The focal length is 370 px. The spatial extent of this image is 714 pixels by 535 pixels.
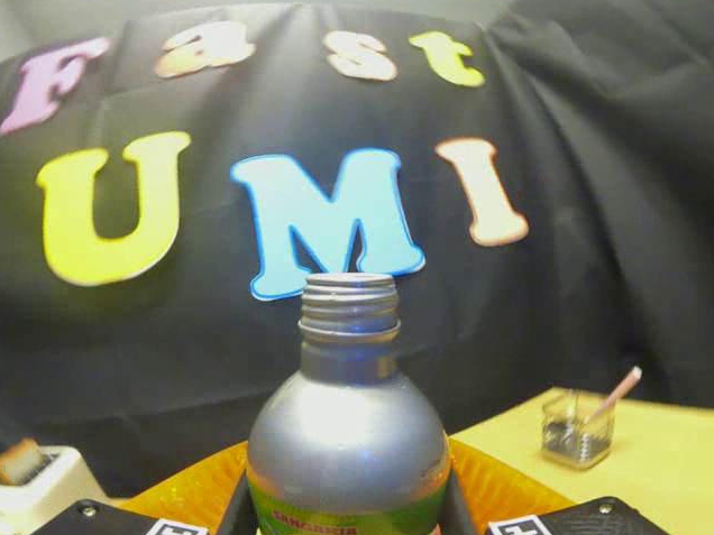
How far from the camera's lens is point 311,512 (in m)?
0.076

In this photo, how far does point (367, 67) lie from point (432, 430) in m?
0.917

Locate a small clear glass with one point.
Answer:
(576, 431)

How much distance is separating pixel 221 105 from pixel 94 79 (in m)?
0.353

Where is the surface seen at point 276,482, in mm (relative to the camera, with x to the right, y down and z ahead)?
(-22, 67, 82)

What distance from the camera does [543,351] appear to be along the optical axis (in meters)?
0.769

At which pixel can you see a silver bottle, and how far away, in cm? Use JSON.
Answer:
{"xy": [347, 437], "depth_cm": 8.4}

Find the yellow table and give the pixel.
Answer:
(697, 482)

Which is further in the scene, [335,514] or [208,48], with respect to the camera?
[208,48]

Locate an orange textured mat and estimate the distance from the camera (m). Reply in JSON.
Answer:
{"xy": [186, 491], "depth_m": 0.085}

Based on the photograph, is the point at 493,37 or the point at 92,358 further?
the point at 493,37

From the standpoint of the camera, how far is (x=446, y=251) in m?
0.727

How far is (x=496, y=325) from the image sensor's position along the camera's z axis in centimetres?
73.4

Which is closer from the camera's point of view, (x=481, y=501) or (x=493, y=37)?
(x=481, y=501)

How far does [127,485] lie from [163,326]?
1.179ft

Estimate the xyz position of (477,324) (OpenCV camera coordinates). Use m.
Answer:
(0.248, 0.131, 0.719)

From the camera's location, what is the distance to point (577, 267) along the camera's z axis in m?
0.816

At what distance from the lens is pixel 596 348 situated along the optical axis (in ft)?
2.514

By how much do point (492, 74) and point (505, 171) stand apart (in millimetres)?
417

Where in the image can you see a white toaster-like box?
[33,491]

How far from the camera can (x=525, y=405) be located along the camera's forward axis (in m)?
0.634

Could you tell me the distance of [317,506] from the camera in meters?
0.076
